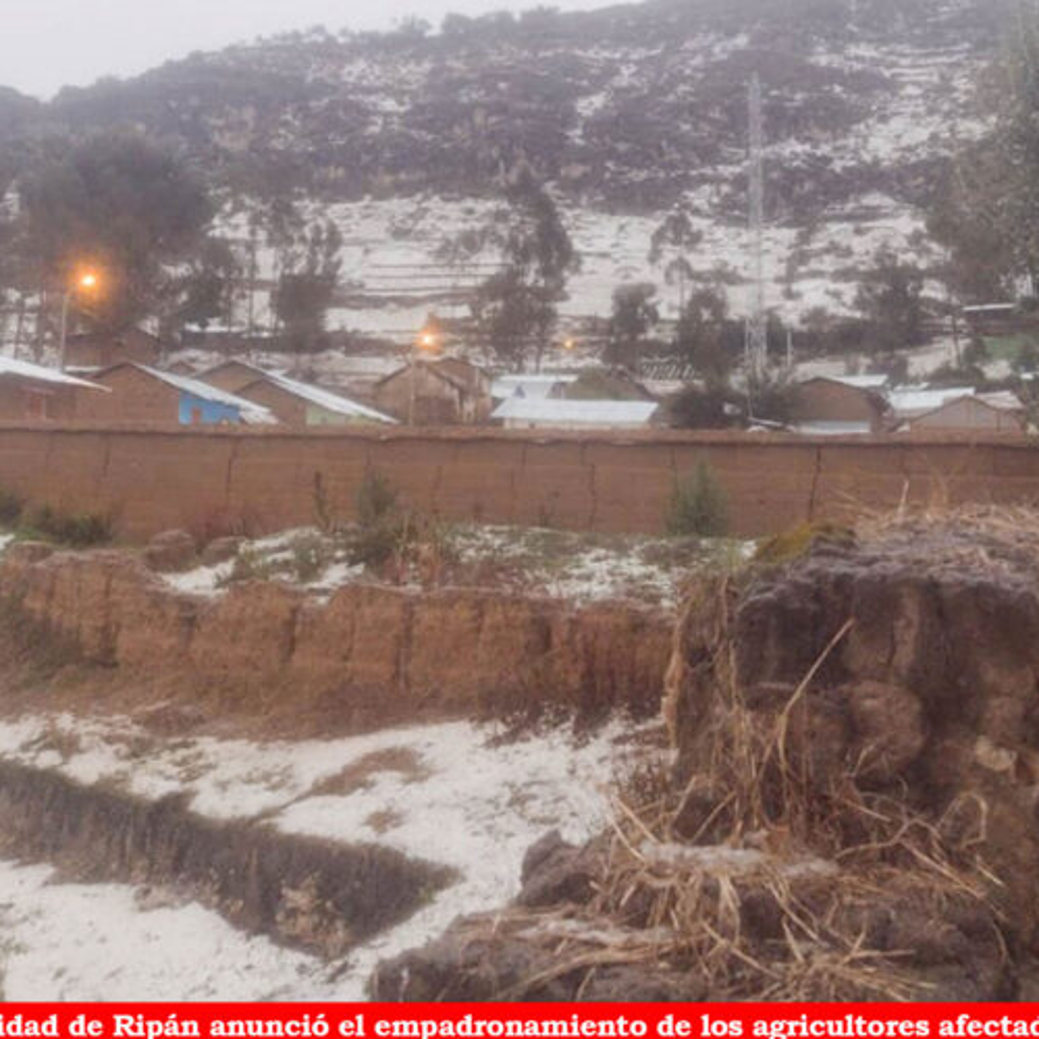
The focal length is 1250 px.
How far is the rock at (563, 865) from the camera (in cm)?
294.3
